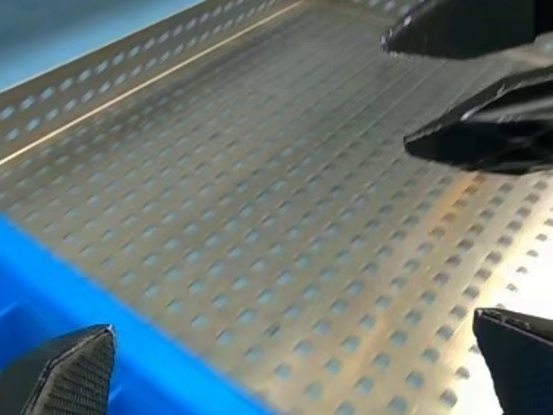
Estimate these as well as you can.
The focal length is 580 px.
Question: I wonder if the surface at (263, 44) is further away from the camera than the surface at (140, 254).
Answer: Yes

Question: I wonder if the surface at (499, 142) is further away from the camera than the surface at (169, 267).
Answer: No

Question: I wonder if the surface at (536, 357) is further away from the camera than the surface at (153, 225).
Answer: No

Question: The surface at (220, 225) is how far from the surface at (140, 254)? Answer in m.
Answer: 0.047 metres

